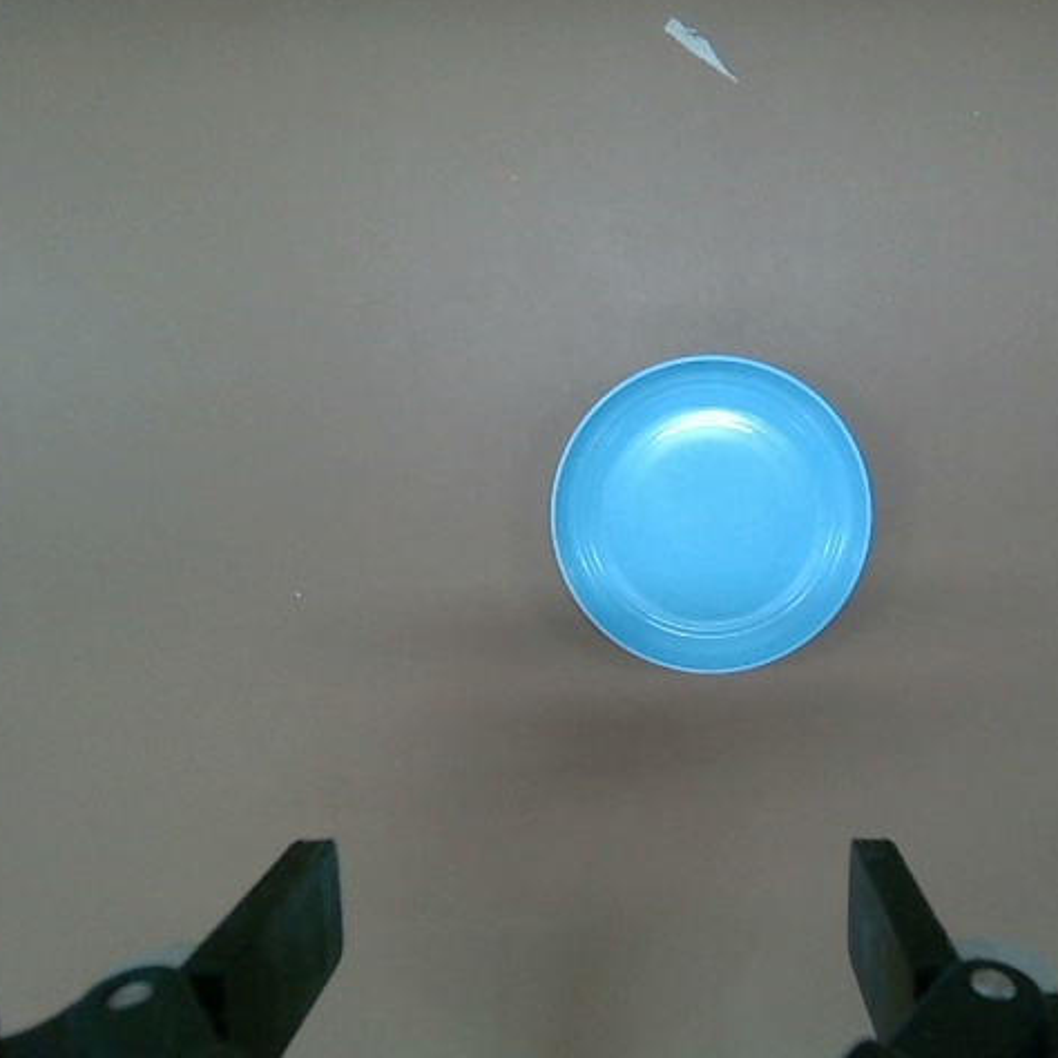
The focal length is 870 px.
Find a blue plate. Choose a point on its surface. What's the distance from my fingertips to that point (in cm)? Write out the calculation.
Where the fingertips would meet: at (597, 859), depth ≈ 16.4 cm
Blue plate: at (713, 512), depth ≈ 55.5 cm
Forward = object depth - fingertip depth = 55.5 - 16.4 = 39.1 cm
Right of the fingertips ≈ 4.9 cm
Down from the fingertips ≈ -7.5 cm
Total distance = √(forward² + right² + down²) = √(39.1² + 4.9² + (-7.5)²) = 40.1 cm
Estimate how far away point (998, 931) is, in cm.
59.4
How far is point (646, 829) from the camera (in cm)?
58.9
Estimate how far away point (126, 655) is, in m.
0.583
